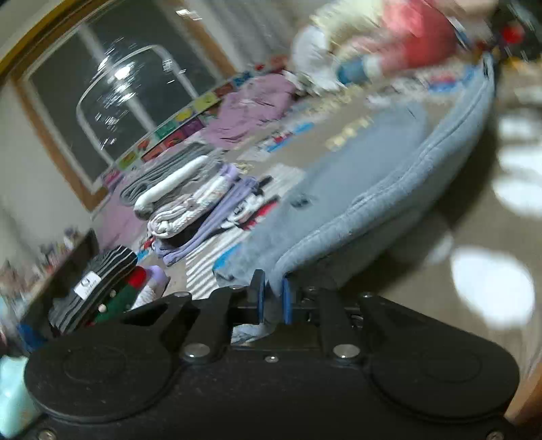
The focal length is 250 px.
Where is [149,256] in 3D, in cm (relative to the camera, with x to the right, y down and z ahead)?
(-35.8, 11.1, 67.1)

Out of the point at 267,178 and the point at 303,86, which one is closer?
the point at 267,178

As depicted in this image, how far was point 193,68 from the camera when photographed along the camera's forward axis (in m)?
1.57

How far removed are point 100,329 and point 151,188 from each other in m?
0.47

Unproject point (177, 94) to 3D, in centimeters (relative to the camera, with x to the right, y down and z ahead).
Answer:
(-67.3, -87.3, 154.8)

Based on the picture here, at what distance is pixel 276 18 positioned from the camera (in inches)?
61.35

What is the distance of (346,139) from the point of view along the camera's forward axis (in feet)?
1.65

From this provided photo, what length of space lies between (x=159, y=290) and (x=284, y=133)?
2.287ft

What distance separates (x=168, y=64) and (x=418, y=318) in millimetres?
1966

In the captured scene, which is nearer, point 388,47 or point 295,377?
point 295,377

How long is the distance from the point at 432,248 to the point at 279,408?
7.84 inches

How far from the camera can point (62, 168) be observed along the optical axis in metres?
1.34

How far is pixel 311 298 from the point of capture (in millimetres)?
105

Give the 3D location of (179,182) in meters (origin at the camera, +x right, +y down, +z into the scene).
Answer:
(-0.193, -0.073, 0.497)

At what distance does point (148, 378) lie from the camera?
0.05 meters

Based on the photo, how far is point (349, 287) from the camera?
20.8 centimetres

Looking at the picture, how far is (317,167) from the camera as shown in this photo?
415 millimetres

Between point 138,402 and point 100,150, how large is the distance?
189.5cm

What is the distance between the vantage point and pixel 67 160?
1370 millimetres

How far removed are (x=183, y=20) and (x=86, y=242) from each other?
73.12 inches

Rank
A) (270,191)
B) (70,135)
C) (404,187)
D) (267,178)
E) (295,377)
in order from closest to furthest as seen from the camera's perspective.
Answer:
(295,377) < (404,187) < (270,191) < (267,178) < (70,135)

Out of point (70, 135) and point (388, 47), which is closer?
point (388, 47)

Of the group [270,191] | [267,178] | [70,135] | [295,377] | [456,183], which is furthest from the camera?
[70,135]
